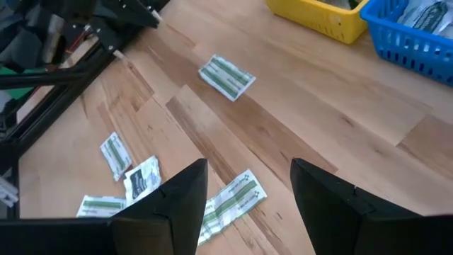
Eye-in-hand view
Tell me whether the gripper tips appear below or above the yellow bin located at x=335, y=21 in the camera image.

below

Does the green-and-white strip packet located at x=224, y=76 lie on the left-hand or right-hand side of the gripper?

left

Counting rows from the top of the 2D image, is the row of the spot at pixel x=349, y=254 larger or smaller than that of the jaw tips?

larger

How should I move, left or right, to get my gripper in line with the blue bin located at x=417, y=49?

right

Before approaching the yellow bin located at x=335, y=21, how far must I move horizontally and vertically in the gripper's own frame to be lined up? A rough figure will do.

right 9 cm / up 7 cm

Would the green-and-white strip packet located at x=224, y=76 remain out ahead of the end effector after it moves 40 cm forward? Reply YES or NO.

NO

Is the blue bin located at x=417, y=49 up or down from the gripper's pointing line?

up

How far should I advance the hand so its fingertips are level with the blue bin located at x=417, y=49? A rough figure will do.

approx. 9 cm

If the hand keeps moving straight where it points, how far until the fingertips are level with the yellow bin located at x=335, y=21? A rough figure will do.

approx. 14 cm

